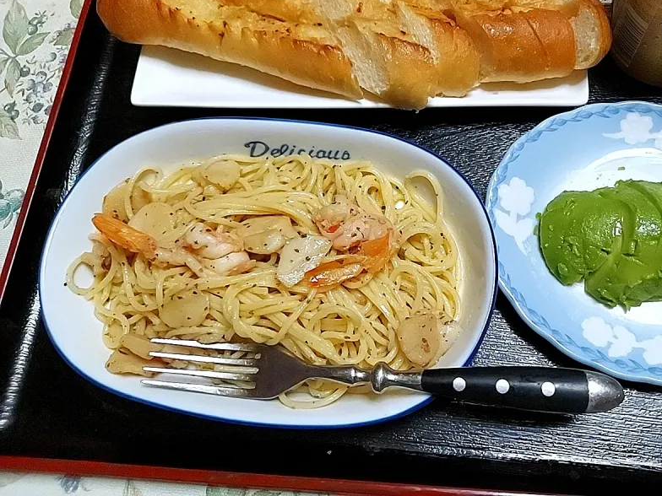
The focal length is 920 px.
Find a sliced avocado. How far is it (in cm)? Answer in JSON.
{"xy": [637, 239], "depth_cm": 42.7}
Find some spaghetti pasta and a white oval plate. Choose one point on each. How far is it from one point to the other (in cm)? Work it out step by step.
Spaghetti pasta: at (276, 263), depth ≈ 43.4 cm
White oval plate: at (256, 142), depth ≈ 44.9 cm
Gap across the image ≈ 6.0 cm
Depth gap = 44.9 - 43.4 = 1.5 cm
Straight-line distance = sqrt(gap across the image^2 + depth gap^2) = sqrt(6.0^2 + 1.5^2) = 6.2 cm
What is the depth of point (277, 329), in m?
0.420
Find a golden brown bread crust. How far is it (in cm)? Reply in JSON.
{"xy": [363, 36], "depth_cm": 47.0}
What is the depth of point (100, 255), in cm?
43.3
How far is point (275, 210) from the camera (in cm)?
43.9
